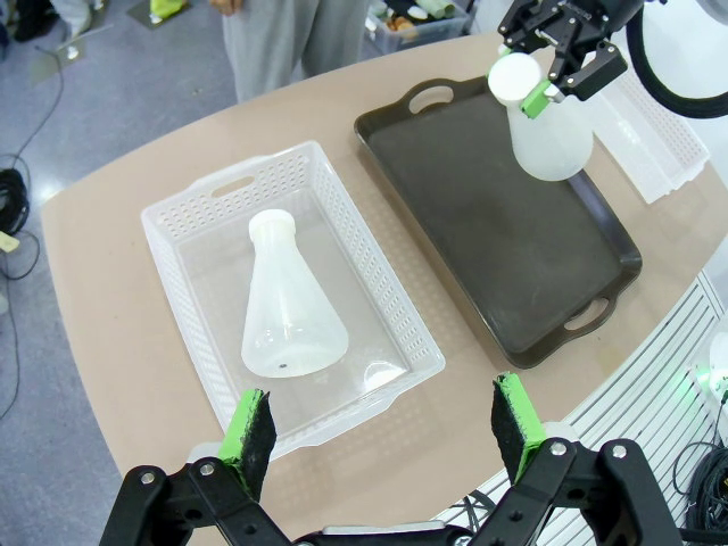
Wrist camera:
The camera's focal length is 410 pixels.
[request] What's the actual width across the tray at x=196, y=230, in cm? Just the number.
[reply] 21.1
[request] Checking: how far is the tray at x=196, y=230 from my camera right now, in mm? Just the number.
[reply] 464
